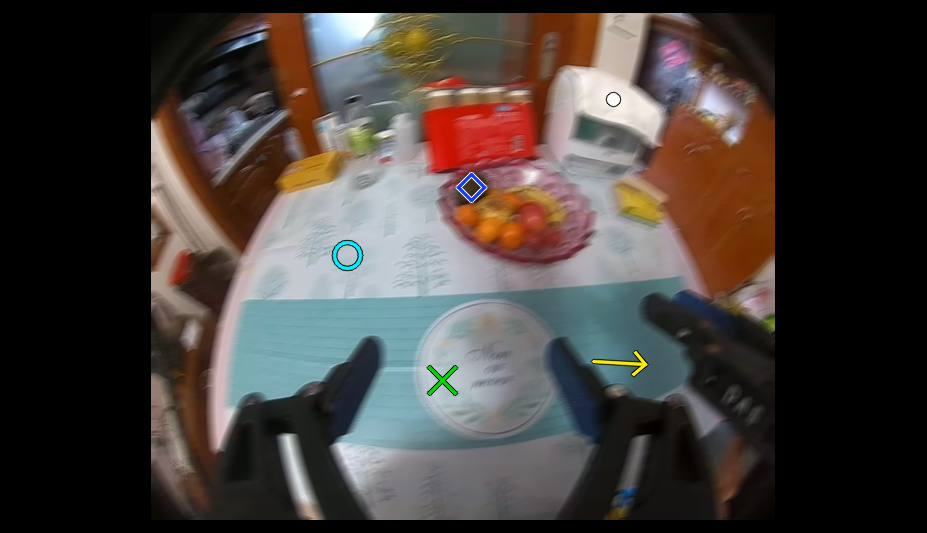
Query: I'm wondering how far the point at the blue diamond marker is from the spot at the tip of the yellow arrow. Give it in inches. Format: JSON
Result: {"answer_in": 17.3}
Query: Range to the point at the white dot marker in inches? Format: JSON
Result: {"answer_in": 13.6}
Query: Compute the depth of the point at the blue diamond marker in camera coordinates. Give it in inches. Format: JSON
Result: {"answer_in": 15.7}
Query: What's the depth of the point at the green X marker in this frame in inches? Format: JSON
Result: {"answer_in": 12.1}
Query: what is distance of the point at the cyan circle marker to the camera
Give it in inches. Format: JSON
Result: {"answer_in": 16.3}
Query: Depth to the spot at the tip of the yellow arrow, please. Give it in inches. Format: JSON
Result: {"answer_in": 12.0}
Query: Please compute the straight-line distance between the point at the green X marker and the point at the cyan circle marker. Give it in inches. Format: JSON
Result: {"answer_in": 11.1}
